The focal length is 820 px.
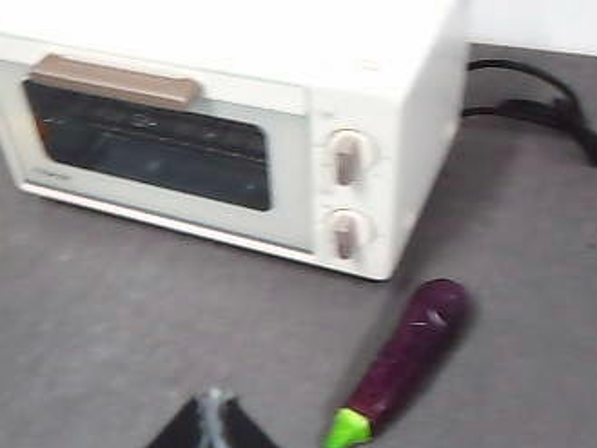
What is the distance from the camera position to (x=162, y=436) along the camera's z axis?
110 mm

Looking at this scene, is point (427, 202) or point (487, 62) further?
point (487, 62)

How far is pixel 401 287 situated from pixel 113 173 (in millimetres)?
263

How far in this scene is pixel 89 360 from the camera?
637mm

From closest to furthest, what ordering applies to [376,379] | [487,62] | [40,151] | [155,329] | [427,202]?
[376,379], [155,329], [40,151], [427,202], [487,62]

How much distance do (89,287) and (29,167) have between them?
12.8cm

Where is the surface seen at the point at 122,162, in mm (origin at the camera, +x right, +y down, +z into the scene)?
(-149, -53, 684)

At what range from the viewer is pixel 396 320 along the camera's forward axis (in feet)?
2.174

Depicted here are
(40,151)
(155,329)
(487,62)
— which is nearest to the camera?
(155,329)

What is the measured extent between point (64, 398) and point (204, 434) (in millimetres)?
538

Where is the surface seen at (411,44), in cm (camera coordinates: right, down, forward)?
(7.6, -12.2, 57.4)

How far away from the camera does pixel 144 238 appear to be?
733 millimetres

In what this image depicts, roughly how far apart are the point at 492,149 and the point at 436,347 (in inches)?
10.66

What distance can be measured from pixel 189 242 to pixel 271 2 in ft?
0.738

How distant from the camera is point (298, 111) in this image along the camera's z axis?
0.568 meters

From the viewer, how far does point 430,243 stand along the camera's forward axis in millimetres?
722

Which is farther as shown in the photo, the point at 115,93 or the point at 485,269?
the point at 485,269

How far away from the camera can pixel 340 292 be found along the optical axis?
2.242ft

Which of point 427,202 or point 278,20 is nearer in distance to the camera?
point 278,20

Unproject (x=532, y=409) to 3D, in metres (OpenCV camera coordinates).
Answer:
(0.167, 0.133, 0.603)

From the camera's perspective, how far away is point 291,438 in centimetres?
58.7

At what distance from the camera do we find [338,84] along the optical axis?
0.545m

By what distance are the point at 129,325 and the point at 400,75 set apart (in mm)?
296
